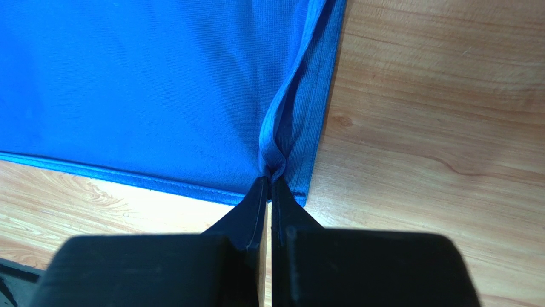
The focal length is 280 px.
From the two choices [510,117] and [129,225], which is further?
[129,225]

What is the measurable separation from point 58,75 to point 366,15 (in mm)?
158

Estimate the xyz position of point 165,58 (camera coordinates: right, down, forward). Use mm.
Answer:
(-48, -44, 128)

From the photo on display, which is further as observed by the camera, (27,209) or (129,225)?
(27,209)

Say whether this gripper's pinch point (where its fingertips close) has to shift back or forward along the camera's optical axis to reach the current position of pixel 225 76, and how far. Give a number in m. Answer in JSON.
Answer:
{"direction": "back", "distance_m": 0.023}

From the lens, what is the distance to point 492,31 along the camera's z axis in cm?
9.4

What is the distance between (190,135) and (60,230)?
192mm

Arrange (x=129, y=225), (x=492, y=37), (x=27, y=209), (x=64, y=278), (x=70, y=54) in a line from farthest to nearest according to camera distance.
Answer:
1. (x=27, y=209)
2. (x=129, y=225)
3. (x=70, y=54)
4. (x=492, y=37)
5. (x=64, y=278)

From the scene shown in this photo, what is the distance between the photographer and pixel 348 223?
6.31 inches

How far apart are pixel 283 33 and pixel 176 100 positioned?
64mm

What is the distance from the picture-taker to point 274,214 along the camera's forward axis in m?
0.096

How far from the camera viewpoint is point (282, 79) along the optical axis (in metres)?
0.121

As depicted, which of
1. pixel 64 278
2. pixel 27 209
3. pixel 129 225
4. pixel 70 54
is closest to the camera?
pixel 64 278

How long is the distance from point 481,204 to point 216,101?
139 mm

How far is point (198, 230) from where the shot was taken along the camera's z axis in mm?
198

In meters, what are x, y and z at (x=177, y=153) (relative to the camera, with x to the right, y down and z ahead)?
(-0.053, 0.000, 0.159)

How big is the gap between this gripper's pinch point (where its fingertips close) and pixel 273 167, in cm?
1.0

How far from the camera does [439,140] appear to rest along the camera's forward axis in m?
0.119

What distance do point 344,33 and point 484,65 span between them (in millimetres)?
52

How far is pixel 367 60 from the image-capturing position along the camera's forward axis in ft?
0.354

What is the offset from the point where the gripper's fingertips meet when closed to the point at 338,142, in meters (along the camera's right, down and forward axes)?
(0.034, -0.022, -0.018)

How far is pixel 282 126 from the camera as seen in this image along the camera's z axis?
13.3cm

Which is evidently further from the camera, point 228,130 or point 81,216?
point 81,216

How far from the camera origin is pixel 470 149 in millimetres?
119

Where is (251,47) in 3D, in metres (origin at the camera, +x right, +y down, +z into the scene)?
(-0.007, -0.045, 0.116)

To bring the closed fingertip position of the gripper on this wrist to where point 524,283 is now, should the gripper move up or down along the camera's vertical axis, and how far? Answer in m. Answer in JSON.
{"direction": "down", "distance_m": 0.058}

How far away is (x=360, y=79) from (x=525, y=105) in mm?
62
